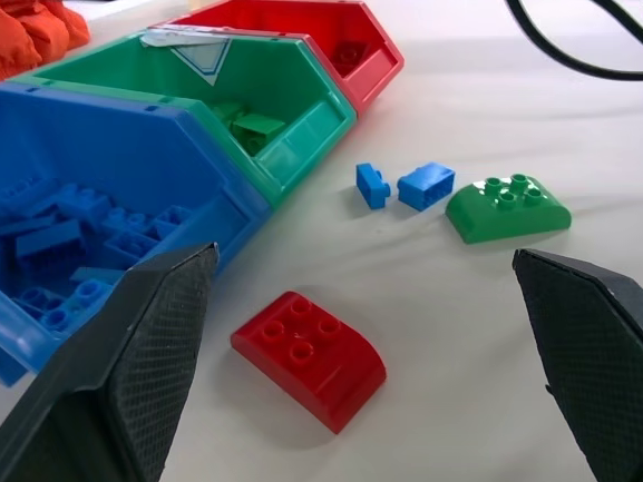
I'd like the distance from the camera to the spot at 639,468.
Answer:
61 mm
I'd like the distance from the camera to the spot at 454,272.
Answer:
209 mm
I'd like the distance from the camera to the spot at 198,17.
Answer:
363 mm
